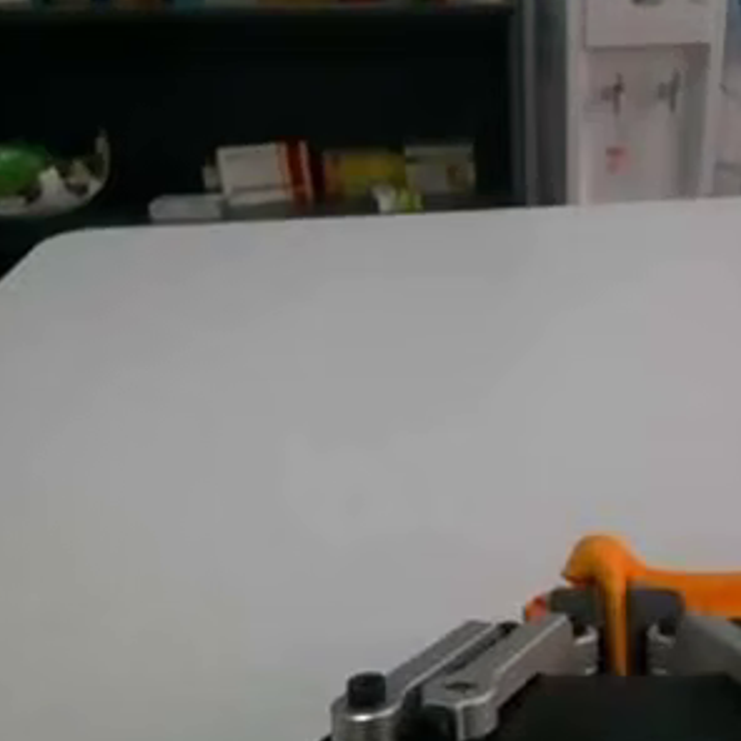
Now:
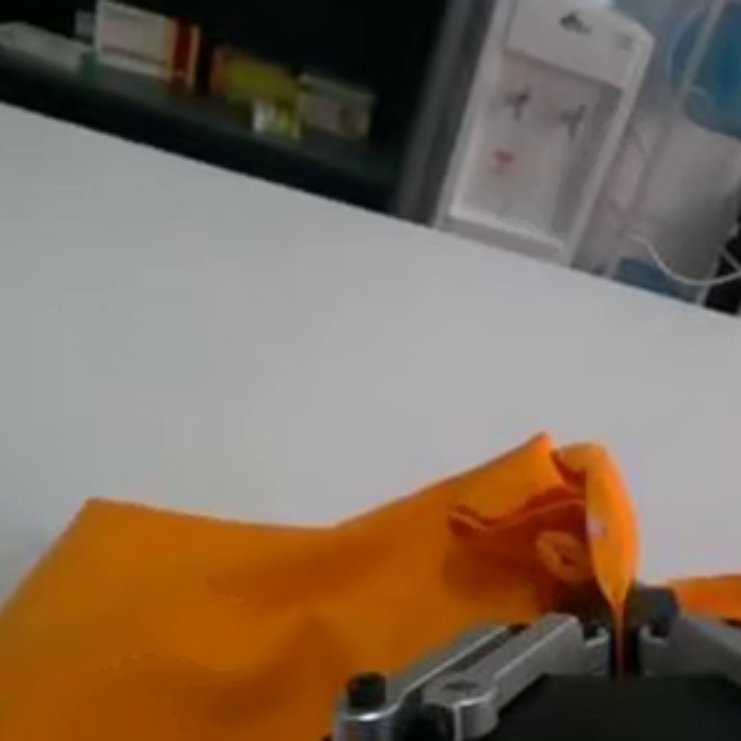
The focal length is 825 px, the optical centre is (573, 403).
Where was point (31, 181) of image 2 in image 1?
[314, 271]
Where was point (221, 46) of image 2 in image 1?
[327, 151]
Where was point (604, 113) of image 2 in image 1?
[697, 75]
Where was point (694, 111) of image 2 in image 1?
out of view
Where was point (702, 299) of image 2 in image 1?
out of view
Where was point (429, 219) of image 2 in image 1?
hidden
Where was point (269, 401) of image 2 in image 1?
[622, 376]
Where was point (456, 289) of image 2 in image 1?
[703, 242]
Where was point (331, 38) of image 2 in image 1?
[418, 107]
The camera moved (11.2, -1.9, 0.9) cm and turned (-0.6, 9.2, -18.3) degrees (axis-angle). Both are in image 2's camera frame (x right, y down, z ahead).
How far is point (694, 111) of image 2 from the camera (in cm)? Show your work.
In image 1: out of view, so can't triangulate
Depth: about 166.7 cm
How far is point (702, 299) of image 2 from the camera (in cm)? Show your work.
In image 1: out of view, so can't triangulate
Depth: about 202.3 cm
